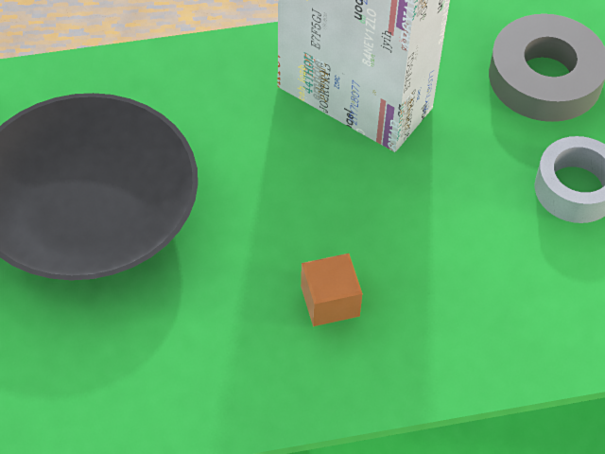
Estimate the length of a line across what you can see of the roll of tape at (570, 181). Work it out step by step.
Real size: about 4.9 cm
Endpoints: (570, 137), (570, 220)
Size in the image = 220 - 137 = 83 px
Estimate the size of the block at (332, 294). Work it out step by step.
Real size: about 3.4 cm
Endpoints: (324, 259), (338, 321)
Size in the image = sqrt((338 - 324)^2 + (321 - 259)^2) = 64 px
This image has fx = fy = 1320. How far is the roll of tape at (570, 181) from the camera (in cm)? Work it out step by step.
Depth = focal length * real size / size in the image = 1320 * 4.9 / 83 = 77.9 cm
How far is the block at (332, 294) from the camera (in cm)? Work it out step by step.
Depth = focal length * real size / size in the image = 1320 * 3.4 / 64 = 70.1 cm
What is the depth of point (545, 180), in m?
0.743
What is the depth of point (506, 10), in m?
0.840
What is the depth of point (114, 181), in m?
0.755
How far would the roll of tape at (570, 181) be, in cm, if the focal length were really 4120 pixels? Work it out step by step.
Depth = focal length * real size / size in the image = 4120 * 4.9 / 83 = 243.2 cm
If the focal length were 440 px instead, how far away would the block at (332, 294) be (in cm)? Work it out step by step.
Depth = focal length * real size / size in the image = 440 * 3.4 / 64 = 23.4 cm
